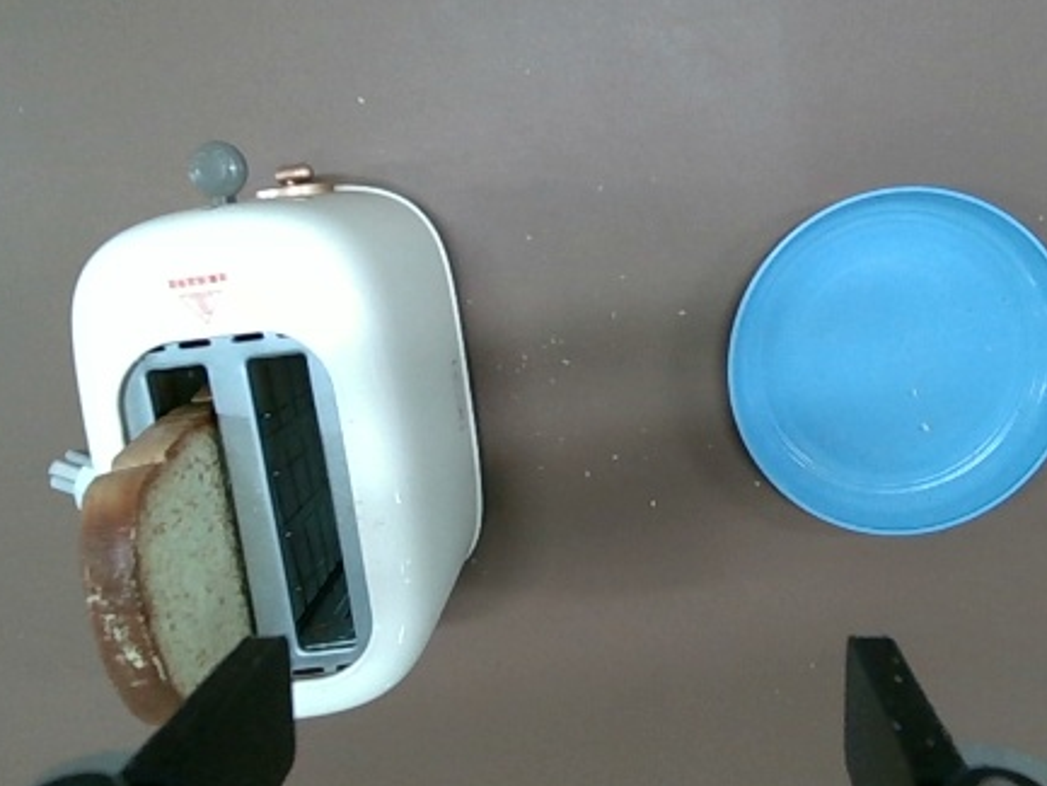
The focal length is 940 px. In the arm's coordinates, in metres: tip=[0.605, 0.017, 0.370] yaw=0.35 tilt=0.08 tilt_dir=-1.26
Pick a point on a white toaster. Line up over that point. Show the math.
White toaster: pixel (395, 414)
Spot straight below the gripper: (616, 295)
Error right in the picture ~ -0.089 m
Error up in the picture ~ -0.023 m
Picture right, in the arm's axes = (cos(yaw), sin(yaw)) = (cos(0.35), sin(0.35)) = (0.939, 0.343)
Picture up, in the arm's axes = (-sin(yaw), cos(yaw)) = (-0.343, 0.939)
Move = error right * picture right + error up * picture up = -0.089 * (0.939, 0.343) + (-0.023) * (-0.343, 0.939) = (-0.076, -0.052) m
Goal = tip + move = (0.605, 0.017) + (-0.076, -0.052) = (0.529, -0.035) m
Distance to move = sqrt((-0.076)**2 + (-0.052)**2) = 0.092 m
Lined up before moving (within 0.02 m)? 0.092 >= 0.02, so no
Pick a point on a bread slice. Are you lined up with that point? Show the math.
Bread slice: pixel (165, 559)
Spot straight below the gripper: (616, 295)
Error right in the picture ~ -0.161 m
Error up in the picture ~ -0.058 m
Picture right, in the arm's axes = (cos(yaw), sin(yaw)) = (cos(0.35), sin(0.35)) = (0.939, 0.343)
Picture up, in the arm's axes = (-sin(yaw), cos(yaw)) = (-0.343, 0.939)
Move = error right * picture right + error up * picture up = -0.161 * (0.939, 0.343) + (-0.058) * (-0.343, 0.939) = (-0.131, -0.110) m
Goal = tip + move = (0.605, 0.017) + (-0.131, -0.110) = (0.474, -0.093) m
Distance to move = sqrt((-0.131)**2 + (-0.110)**2) = 0.171 m
Lined up (within 0.02 m)? 0.171 >= 0.02, so no
